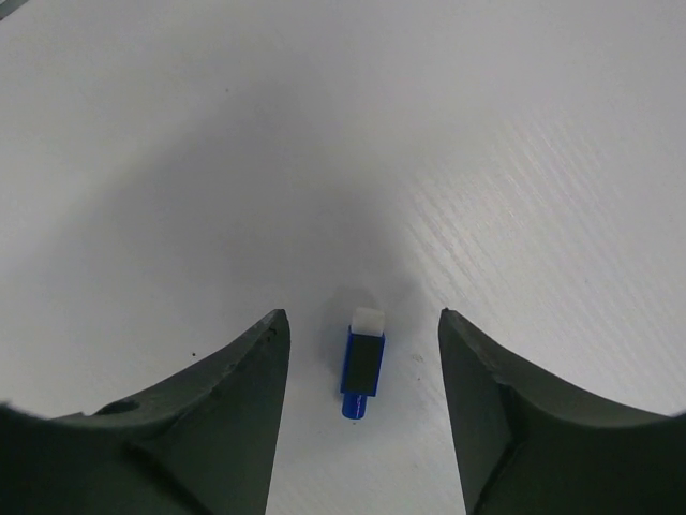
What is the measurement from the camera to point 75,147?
175 millimetres

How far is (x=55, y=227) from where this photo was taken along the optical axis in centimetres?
17.9

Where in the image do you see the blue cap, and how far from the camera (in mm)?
[362, 363], 171 mm

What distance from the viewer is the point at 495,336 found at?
0.183m

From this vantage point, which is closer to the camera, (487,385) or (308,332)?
(487,385)

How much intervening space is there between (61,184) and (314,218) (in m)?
0.094

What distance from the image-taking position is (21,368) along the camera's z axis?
186 mm

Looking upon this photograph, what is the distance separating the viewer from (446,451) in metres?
0.191

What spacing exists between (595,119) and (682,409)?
0.420 ft

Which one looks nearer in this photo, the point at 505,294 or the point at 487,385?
the point at 487,385

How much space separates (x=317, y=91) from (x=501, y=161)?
0.074 metres

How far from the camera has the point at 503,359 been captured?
0.314 feet

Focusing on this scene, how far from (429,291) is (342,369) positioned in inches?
1.83

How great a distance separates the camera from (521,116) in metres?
0.172

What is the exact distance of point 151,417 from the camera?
6.4 cm

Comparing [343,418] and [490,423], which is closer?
[490,423]

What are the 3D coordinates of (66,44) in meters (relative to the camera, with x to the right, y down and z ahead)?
(-0.098, -0.076, 0.169)

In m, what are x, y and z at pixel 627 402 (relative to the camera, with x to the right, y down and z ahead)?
(0.121, 0.062, 0.187)
